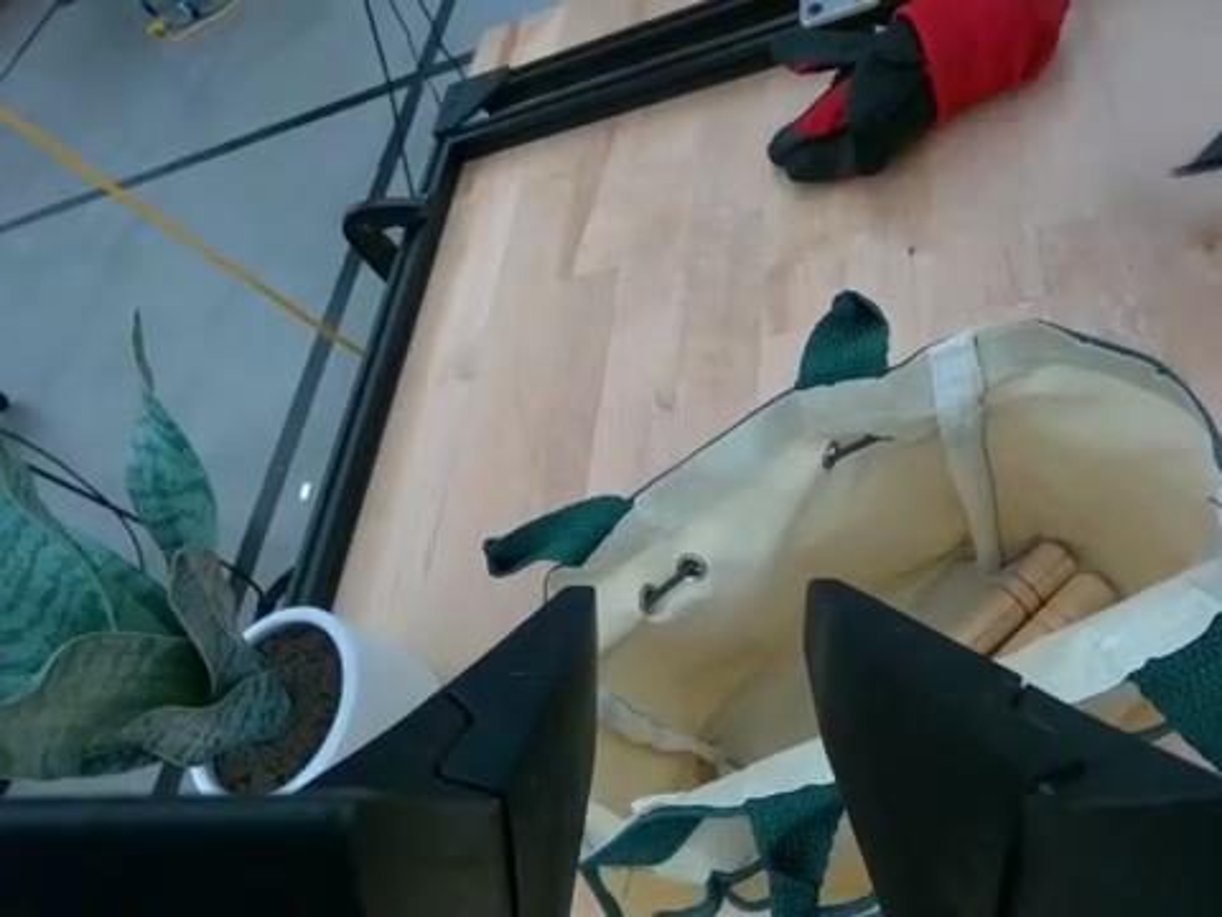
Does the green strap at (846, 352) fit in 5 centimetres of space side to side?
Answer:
Yes.
